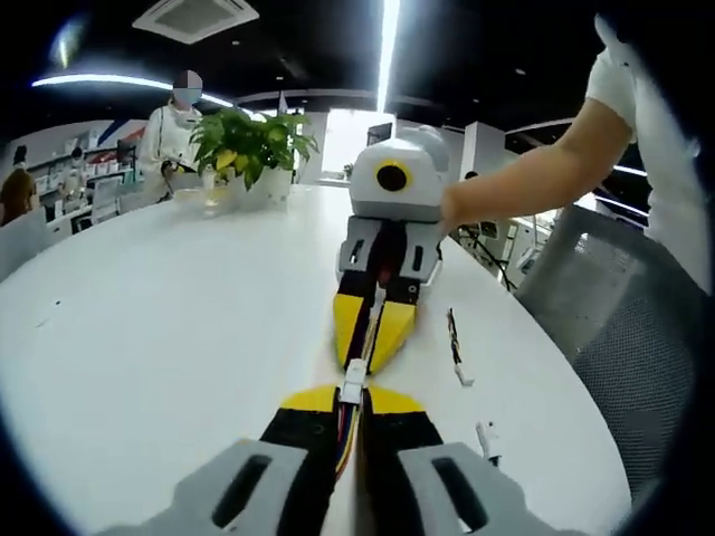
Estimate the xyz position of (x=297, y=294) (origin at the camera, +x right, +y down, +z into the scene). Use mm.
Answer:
(-56, 16, 228)

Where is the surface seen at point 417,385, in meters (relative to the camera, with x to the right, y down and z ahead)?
(0.040, 0.070, 0.138)

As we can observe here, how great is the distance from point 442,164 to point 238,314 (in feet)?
0.72

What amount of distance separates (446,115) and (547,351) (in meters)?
5.51

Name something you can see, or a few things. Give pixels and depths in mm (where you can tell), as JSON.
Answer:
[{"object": "white table", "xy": [167, 323], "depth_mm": 152}, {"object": "grey mesh chair", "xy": [626, 334]}, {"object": "potted plant", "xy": [248, 151], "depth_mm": 490}]

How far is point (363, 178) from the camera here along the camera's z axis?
174 millimetres

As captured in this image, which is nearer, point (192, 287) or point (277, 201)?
point (192, 287)

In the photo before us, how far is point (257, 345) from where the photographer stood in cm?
15.4

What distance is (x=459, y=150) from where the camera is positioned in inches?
179.08

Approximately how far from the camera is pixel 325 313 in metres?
0.20

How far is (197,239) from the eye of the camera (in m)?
0.35

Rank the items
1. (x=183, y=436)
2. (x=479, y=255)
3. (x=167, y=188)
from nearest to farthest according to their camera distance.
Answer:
1. (x=183, y=436)
2. (x=167, y=188)
3. (x=479, y=255)

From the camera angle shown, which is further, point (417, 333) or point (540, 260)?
point (540, 260)

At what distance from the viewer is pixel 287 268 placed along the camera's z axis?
27.9 centimetres

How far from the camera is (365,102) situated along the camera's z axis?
4208mm

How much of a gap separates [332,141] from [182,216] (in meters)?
5.16

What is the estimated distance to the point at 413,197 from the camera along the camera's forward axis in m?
0.17

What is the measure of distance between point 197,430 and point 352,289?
0.14m
